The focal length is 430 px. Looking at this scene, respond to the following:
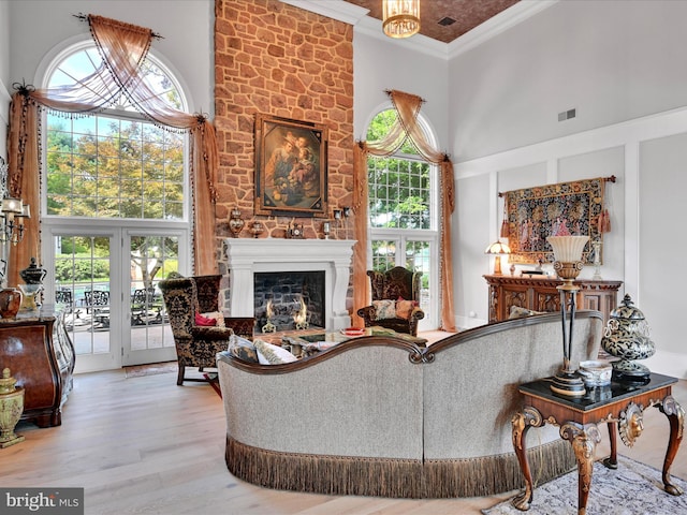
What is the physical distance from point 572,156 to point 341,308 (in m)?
3.94

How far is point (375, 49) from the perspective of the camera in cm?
707

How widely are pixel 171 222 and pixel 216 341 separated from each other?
2000 millimetres

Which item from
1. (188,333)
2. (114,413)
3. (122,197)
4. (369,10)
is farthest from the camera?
(369,10)

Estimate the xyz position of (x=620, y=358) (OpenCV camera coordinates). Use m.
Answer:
(1.59, 0.58, 2.44)

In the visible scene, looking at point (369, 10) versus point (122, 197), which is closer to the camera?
point (122, 197)

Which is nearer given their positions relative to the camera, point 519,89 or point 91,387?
point 91,387

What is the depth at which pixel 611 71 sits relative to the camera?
5.44m

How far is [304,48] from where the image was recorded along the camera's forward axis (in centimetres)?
636

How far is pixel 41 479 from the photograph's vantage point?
8.34 feet

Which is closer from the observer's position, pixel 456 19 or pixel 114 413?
pixel 114 413

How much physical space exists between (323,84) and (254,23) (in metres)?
1.26

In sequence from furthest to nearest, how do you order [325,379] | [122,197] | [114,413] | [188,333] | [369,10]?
[369,10]
[122,197]
[188,333]
[114,413]
[325,379]

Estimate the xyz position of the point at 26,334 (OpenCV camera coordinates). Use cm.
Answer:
(-247, 60, 331)

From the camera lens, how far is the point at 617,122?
211 inches

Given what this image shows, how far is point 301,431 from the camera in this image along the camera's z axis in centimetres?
236

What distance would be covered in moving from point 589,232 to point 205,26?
5798 mm

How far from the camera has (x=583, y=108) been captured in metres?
5.77

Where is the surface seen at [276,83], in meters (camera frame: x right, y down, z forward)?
(-0.97, -2.52, 6.14)

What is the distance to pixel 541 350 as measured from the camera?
2.35 meters

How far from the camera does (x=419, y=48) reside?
24.5 feet

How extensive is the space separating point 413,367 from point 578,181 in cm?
483

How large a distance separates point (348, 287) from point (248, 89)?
3.22 meters
